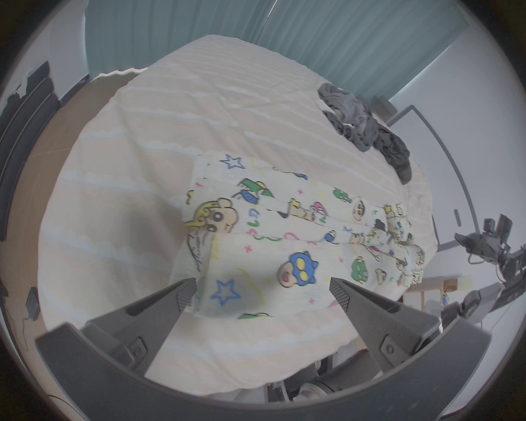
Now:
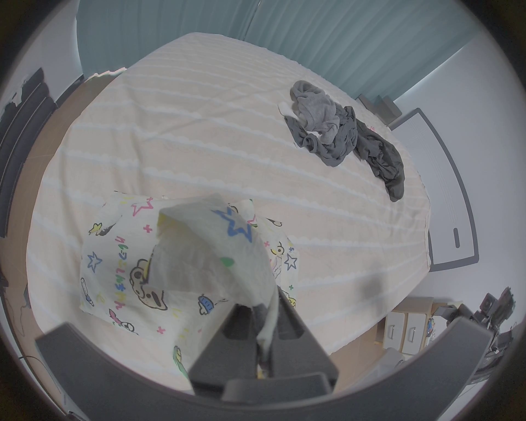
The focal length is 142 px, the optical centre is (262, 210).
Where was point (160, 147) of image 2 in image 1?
[250, 117]
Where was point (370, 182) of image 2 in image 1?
[386, 166]
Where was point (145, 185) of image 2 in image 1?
[250, 144]
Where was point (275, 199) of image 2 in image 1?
[342, 169]
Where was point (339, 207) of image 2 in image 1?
[375, 181]
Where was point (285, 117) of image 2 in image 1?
[324, 111]
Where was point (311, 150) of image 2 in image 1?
[347, 137]
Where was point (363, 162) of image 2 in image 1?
[377, 151]
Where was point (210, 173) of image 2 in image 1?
[298, 144]
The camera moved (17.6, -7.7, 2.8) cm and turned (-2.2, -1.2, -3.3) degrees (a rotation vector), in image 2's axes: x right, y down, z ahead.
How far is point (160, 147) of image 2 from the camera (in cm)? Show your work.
In image 1: (250, 117)
Lens distortion: too large to triangulate
Depth by eye ≈ 20.9 cm
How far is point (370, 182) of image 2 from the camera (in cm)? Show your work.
In image 1: (386, 166)
Lens distortion: too large to triangulate
Depth by eye ≈ 45.4 cm
